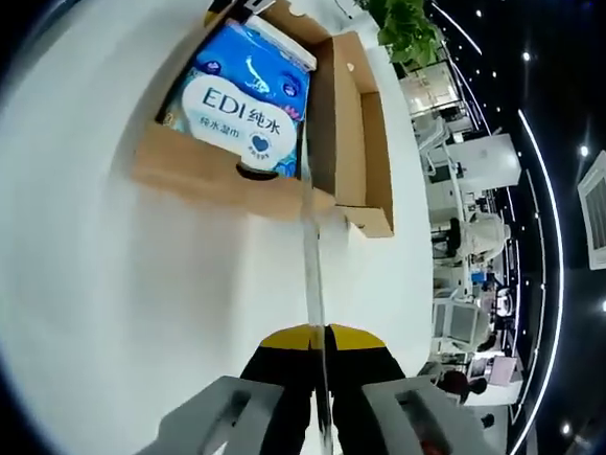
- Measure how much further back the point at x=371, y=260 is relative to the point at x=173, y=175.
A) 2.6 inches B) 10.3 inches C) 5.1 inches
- B) 10.3 inches
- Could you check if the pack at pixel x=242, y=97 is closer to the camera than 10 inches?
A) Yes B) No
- A) Yes
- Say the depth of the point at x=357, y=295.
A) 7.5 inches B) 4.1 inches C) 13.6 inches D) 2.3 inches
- C) 13.6 inches
